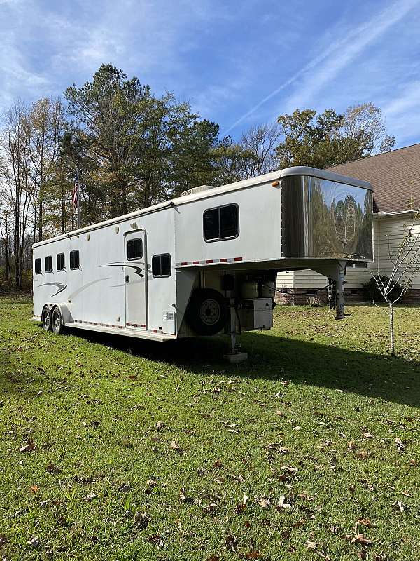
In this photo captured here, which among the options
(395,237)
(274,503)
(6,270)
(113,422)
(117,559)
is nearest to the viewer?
(117,559)

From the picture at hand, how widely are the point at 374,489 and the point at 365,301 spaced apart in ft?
53.0

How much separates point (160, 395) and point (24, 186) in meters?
31.0

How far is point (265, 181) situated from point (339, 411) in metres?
3.33

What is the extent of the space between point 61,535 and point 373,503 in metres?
2.47

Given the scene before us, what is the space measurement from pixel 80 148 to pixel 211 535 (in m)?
30.9

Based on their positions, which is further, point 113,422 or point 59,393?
point 59,393

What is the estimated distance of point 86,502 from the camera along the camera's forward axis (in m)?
3.53

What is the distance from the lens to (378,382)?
23.1 ft

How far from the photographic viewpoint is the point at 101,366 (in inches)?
323

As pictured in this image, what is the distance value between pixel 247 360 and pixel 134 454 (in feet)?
14.4

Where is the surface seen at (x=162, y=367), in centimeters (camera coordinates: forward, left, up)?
(802, 89, -163)

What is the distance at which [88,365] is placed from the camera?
8266mm

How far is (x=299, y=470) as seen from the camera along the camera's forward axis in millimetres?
4059

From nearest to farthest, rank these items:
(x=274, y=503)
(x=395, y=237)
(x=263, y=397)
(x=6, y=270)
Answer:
(x=274, y=503) < (x=263, y=397) < (x=395, y=237) < (x=6, y=270)

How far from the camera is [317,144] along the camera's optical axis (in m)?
34.2

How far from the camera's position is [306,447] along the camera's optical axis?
456cm

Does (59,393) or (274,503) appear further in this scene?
(59,393)

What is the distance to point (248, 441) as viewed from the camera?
15.4ft

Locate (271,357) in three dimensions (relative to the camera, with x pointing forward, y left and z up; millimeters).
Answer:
(8805, -1281, -1585)

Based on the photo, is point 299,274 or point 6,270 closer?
point 299,274

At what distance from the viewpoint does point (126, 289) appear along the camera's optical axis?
29.7 ft

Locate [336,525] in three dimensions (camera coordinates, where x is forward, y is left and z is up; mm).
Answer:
(3227, -958, -1854)
